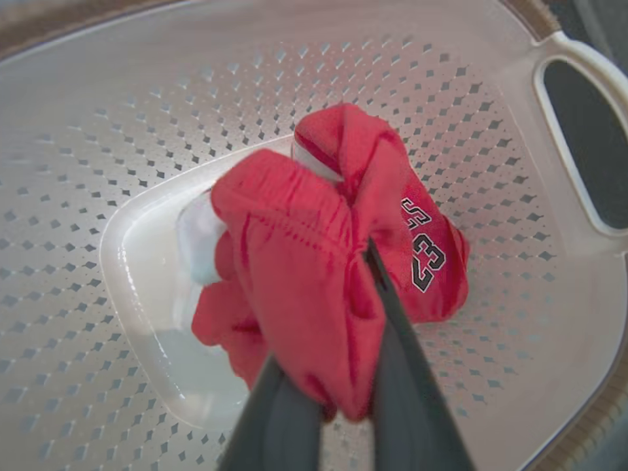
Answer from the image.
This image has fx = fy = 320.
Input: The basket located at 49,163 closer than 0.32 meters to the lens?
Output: Yes
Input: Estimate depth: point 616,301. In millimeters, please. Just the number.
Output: 157
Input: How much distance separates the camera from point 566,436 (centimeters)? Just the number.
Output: 14.1
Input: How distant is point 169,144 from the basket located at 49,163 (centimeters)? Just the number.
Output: 5.6
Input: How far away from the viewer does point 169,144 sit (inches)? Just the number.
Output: 7.0
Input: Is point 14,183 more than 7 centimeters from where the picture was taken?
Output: Yes
